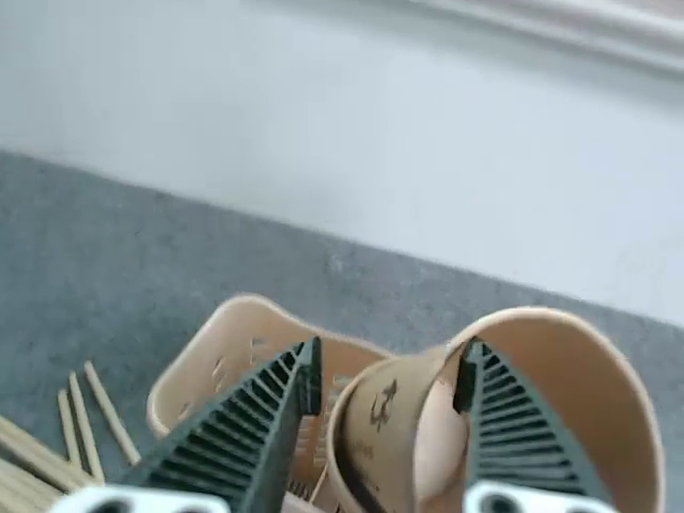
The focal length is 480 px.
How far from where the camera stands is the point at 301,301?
43.8cm

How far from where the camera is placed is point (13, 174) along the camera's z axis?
49.4 centimetres

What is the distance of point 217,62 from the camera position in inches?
16.28

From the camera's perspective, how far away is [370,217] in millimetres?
489

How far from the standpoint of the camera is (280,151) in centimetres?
45.9

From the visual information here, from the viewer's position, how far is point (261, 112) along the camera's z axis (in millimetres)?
437

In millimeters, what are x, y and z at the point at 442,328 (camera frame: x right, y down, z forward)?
(81, 66, 444)

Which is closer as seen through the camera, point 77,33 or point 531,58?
point 531,58

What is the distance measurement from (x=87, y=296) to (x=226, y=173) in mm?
172

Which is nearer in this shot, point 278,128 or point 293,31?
point 293,31

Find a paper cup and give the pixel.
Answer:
(374, 428)

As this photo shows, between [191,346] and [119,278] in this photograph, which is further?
[119,278]

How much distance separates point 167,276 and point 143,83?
0.177 metres

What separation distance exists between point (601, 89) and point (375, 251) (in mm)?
247

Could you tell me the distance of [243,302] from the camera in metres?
0.225

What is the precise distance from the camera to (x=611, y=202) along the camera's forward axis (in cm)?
42.9

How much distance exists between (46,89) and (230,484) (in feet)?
1.681

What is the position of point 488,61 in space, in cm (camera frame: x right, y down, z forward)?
(10.3, -15.0, 37.2)
